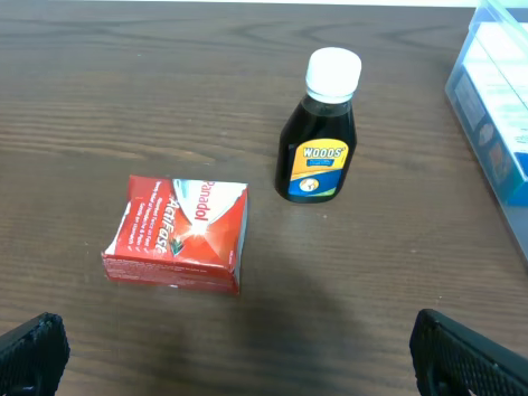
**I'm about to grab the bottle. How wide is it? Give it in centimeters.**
The physical width of the bottle comes out to 4.5 centimetres.

